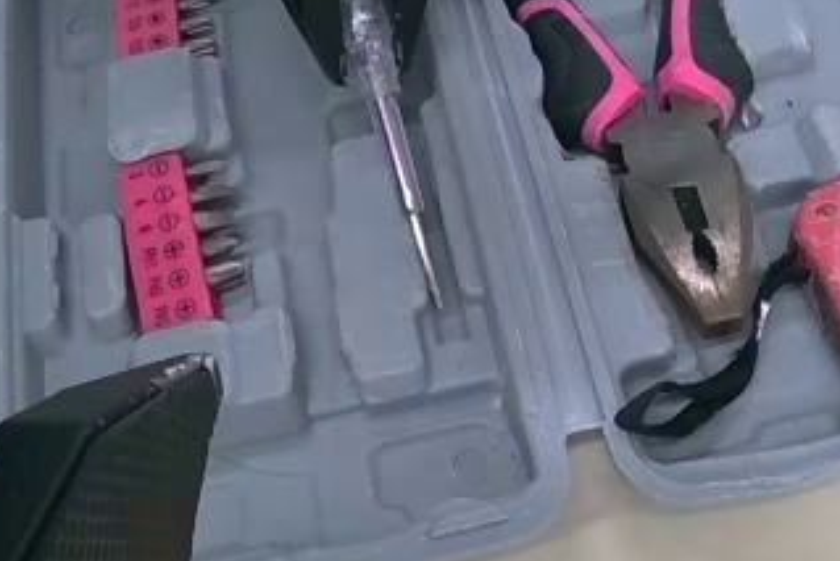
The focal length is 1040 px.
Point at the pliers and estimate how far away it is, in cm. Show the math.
Location: (680, 180)
Endpoints: (543, 109), (741, 54)
Size in the image = √((741 - 543)² + (109 - 54)²) = 205 px
Actual size ≈ 4.9 cm
Depth = focal length · actual size / size in the image = 1040 · 4.9 / 205 = 24.9 cm
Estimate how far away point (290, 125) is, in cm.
25.5
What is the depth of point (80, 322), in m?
0.233
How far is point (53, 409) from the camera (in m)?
0.077
